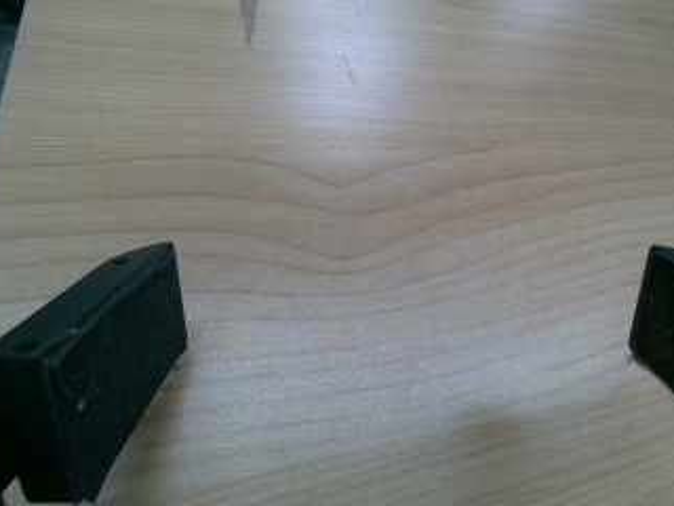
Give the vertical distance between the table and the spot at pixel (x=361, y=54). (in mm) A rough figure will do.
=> 0mm
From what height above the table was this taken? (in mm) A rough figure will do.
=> 106mm
